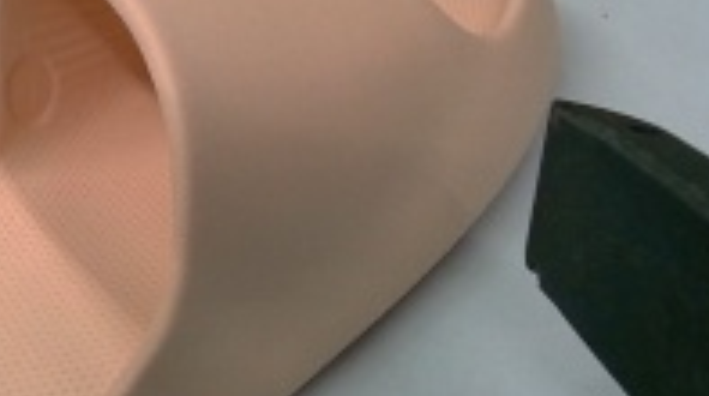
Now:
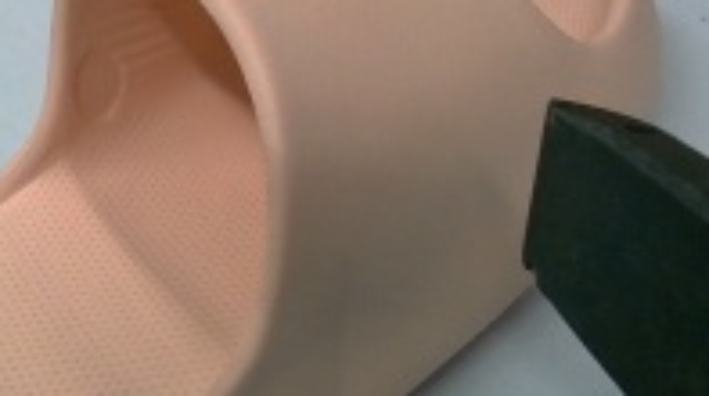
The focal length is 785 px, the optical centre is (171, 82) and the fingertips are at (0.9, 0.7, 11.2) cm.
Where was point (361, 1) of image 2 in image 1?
[264, 2]
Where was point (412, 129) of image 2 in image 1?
[312, 119]
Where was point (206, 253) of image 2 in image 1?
[136, 248]
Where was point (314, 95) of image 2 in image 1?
[217, 90]
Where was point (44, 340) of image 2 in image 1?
out of view
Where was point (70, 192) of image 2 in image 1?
[5, 194]
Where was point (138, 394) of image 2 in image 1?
[63, 375]
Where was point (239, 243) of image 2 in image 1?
[168, 238]
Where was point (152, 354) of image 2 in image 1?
[78, 339]
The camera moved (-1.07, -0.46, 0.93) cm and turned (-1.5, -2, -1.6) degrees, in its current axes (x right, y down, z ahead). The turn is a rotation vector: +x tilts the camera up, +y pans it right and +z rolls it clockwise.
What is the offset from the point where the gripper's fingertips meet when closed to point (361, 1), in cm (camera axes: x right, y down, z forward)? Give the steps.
Match in image 1: (264, 2)
Lens distortion: small
With the camera's turn undone = (264, 2) rotated by (1.5, 2, 1.6) degrees = (295, -16)
Disparity in x = 295 - 361 = -66 px
Pixels from centre = 295 - 171 = 124 px
Depth = (focal length × move right - pixels from centre × move ahead) / disparity = (785 × (-1.07) - 124 × 0.93) / (-66) = (-839.95 - 115.32) / (-66) = -955.27 / (-66) = 14.5 cm
Right of the camera = (x - centre x) × depth / focal length = (361 - 171) × 14.5 / 785 = 3.5 cm
Down from the camera = (y - centre y) × depth / focal length = (1 - 82) × 14.5 / 785 = -1.5 cm
Offset = (right, down, depth) - fingertips = (3.5, -1.5, 14.5) - (0.9, 0.7, 11.2) = (2.6, -2.2, 3.3) cm
Between the fingers? no
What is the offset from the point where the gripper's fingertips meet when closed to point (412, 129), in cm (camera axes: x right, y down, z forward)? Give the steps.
Match in image 1: (312, 119)
Lens distortion: small
With the camera's turn undone = (312, 119) rotated by (1.5, 2, 1.6) degrees = (340, 103)
Disparity in x = 340 - 412 = -72 px
Pixels from centre = 340 - 171 = 169 px
Depth = (focal length × move right - pixels from centre × move ahead) / disparity = (785 × (-1.07) - 169 × 0.93) / (-72) = (-839.95 - 157.17) / (-72) = -997.12 / (-72) = 13.8 cm
Right of the camera = (x - centre x) × depth / focal length = (412 - 171) × 13.8 / 785 = 4.2 cm
Down from the camera = (y - centre y) × depth / focal length = (129 - 82) × 13.8 / 785 = 0.8 cm
Offset = (right, down, depth) - fingertips = (4.2, 0.8, 13.8) - (0.9, 0.7, 11.2) = (3.3, 0.1, 2.6) cm
Between the fingers? no
